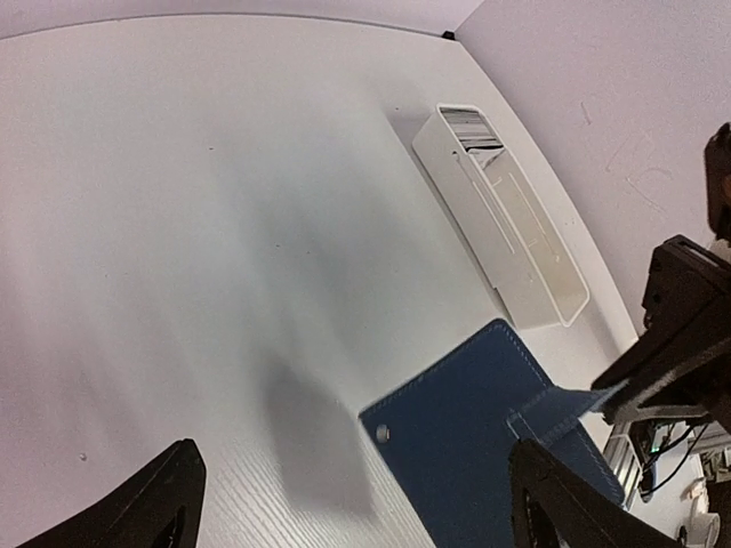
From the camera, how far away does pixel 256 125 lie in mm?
330

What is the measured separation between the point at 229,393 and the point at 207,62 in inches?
12.16

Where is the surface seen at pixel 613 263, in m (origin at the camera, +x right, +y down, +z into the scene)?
(0.504, -0.008, 0.644)

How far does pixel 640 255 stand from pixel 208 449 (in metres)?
0.75

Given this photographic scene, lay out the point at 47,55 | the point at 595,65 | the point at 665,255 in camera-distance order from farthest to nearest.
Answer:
1. the point at 595,65
2. the point at 47,55
3. the point at 665,255

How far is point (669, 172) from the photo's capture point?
51.3 centimetres

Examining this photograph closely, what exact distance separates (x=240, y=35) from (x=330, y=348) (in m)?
0.35

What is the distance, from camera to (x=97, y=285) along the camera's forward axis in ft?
0.70

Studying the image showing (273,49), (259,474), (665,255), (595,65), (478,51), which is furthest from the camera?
(478,51)

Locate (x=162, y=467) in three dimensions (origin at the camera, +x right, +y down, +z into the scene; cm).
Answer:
(-4.5, 4.6, 7.5)

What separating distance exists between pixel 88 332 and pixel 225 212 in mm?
133

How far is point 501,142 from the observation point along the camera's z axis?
0.43 m

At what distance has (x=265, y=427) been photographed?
234 mm

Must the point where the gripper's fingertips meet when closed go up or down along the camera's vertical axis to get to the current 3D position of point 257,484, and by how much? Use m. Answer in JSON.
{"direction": "down", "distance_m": 0.085}

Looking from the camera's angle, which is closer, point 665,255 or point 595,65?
point 665,255

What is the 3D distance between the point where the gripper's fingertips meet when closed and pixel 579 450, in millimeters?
100

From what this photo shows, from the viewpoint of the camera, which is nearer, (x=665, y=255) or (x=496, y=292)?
(x=665, y=255)

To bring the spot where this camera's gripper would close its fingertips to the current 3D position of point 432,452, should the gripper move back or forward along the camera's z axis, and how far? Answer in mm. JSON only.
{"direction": "forward", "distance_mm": 69}

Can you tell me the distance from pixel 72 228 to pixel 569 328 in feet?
1.80

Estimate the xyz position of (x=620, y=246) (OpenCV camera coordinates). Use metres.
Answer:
(0.507, -0.041, 0.624)

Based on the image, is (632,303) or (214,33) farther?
(632,303)

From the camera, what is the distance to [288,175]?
0.33m

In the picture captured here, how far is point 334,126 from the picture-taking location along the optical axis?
381mm

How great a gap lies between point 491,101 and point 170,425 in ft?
2.21

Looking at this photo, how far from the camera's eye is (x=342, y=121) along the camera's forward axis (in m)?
0.39

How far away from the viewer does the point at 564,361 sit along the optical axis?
1.415ft

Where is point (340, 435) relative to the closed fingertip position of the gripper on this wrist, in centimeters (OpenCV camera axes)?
(-1.0, 6.6, 16.5)
